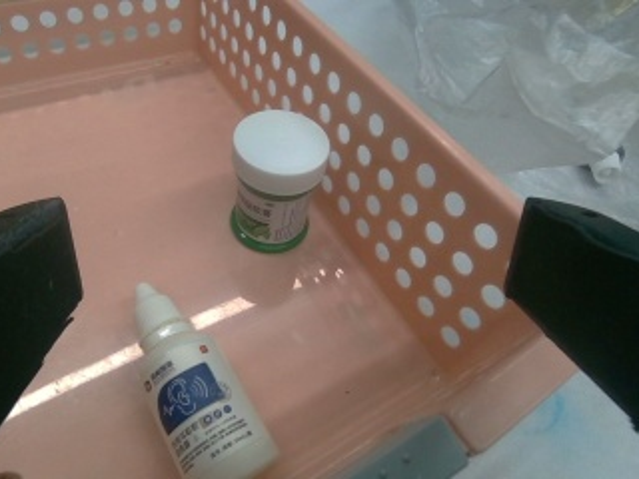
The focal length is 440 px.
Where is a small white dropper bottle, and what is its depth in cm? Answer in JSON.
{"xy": [198, 398], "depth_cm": 13.8}
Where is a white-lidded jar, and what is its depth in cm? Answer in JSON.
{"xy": [278, 180], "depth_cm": 16.9}
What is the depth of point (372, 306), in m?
0.198
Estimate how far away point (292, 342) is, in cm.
18.5
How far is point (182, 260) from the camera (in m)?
0.204
